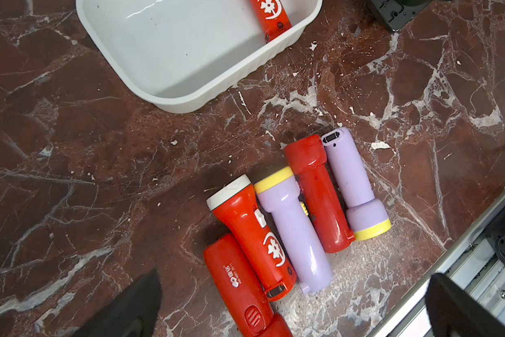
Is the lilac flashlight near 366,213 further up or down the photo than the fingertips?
Up
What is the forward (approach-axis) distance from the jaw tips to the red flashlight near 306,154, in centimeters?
19.9 cm
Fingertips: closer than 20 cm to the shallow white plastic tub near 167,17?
No
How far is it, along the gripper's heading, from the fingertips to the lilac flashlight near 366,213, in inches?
6.7 in
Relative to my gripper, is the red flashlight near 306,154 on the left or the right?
Right
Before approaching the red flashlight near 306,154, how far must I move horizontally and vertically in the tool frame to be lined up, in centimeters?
Right: 1.6 cm, then down: 7.0 cm
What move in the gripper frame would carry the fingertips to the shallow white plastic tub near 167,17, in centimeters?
Left: 15.6 cm, then up: 5.2 cm, then forward: 30.8 cm
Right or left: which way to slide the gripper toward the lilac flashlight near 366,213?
Right
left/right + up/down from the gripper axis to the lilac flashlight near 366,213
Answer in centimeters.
Right: 8.2 cm, then down: 12.4 cm
